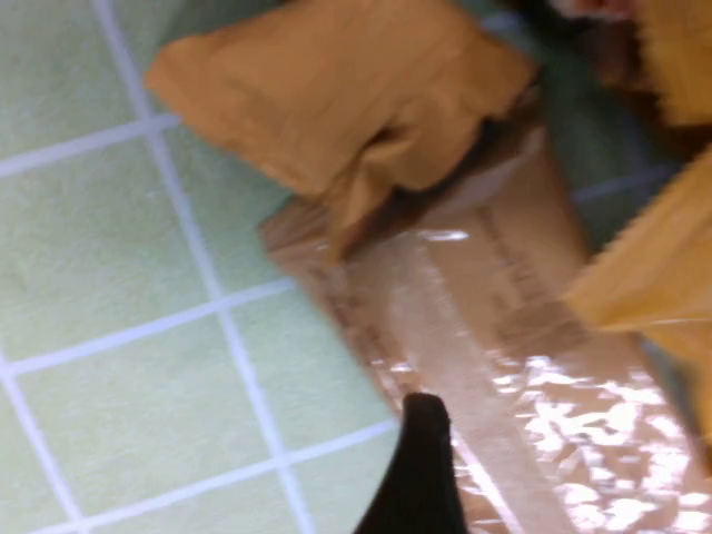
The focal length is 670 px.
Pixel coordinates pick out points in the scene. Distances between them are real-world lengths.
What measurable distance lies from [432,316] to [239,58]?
0.066m

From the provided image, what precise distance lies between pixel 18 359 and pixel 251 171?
2.52 inches

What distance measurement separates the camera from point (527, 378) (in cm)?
15.3

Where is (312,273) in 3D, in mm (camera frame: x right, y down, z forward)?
(-9, -1, 144)

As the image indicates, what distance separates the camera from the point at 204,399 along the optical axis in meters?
0.151

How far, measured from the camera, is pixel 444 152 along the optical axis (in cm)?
12.9

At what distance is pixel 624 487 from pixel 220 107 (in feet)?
0.421

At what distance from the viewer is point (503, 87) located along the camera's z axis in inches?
5.05

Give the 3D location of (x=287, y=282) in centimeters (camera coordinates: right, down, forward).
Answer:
(-1.4, 0.1, 14.6)

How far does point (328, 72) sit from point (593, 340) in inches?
3.29

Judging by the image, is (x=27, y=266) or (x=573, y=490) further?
(x=573, y=490)

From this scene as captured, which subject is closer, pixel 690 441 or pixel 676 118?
pixel 676 118

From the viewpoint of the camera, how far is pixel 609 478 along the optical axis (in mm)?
163

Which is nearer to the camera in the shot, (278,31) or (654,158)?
(278,31)

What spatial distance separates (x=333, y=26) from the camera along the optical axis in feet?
0.401

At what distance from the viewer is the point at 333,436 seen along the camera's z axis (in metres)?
0.157

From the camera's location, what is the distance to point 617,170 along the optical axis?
14.8cm
